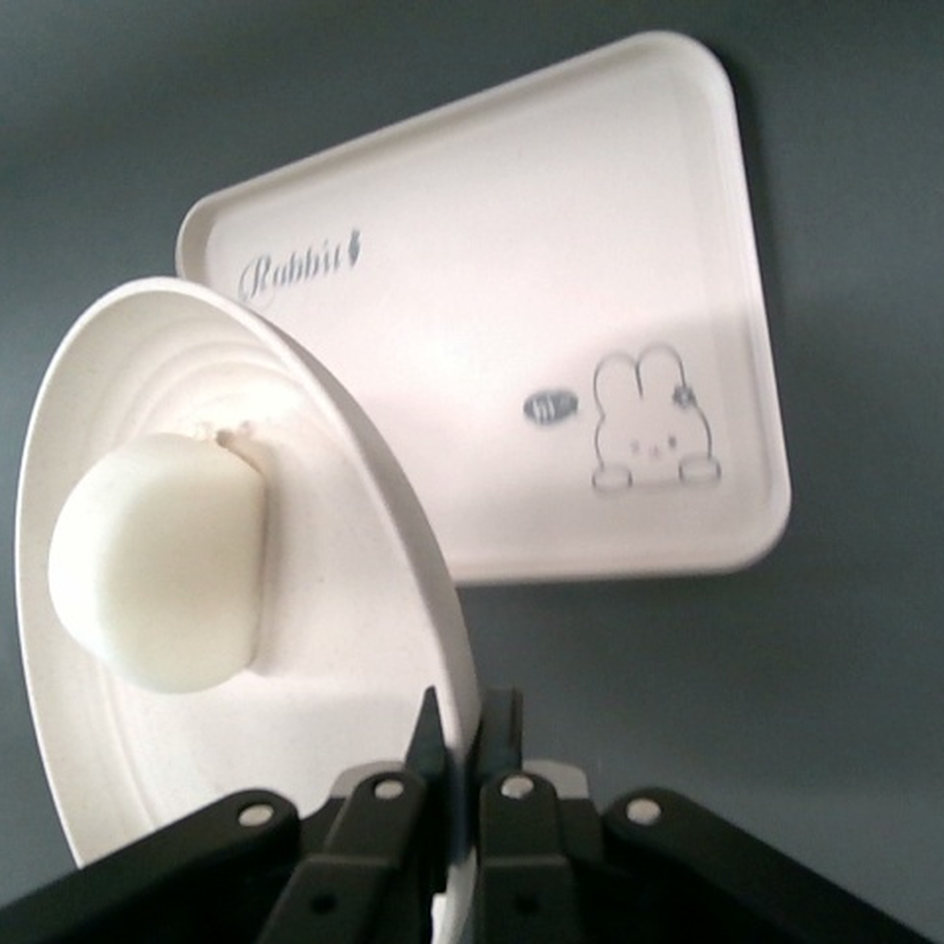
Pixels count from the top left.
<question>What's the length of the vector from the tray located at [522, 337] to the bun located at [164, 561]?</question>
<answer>around 8.6in</answer>
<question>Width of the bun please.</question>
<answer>around 2.0in</answer>
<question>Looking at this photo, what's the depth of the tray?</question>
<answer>around 14.2in</answer>
